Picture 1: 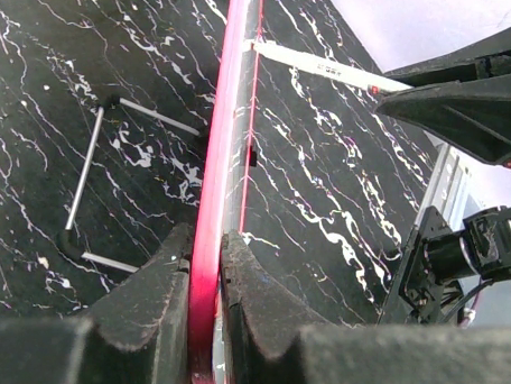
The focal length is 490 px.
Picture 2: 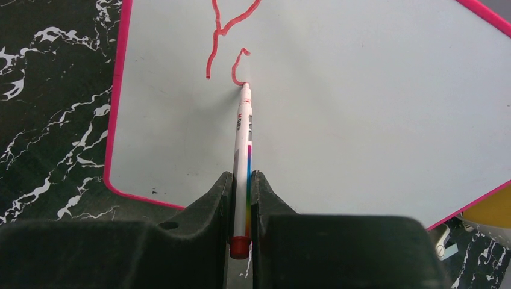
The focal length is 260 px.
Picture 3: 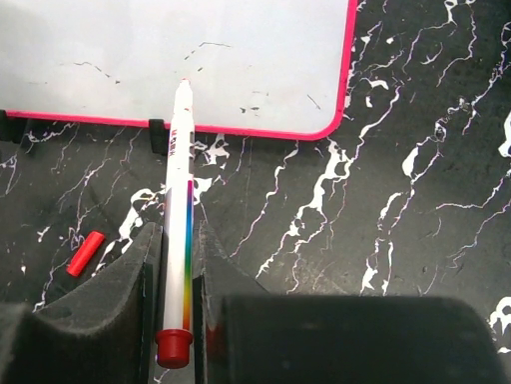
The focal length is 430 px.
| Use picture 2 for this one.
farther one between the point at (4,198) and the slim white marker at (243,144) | the point at (4,198) |
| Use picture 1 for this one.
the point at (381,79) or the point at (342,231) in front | the point at (381,79) |
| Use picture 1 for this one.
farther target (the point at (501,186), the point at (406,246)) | the point at (501,186) |
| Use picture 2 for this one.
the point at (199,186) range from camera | 28.4 centimetres |
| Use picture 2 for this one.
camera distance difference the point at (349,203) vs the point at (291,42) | 12.9 centimetres |
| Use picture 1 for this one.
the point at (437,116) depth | 28.8 centimetres |
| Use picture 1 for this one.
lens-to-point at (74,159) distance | 37.7 centimetres |
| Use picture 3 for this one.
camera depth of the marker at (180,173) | 15.3 centimetres |
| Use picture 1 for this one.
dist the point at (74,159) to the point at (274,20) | 39.5 centimetres |
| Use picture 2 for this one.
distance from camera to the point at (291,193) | 29.6 centimetres |
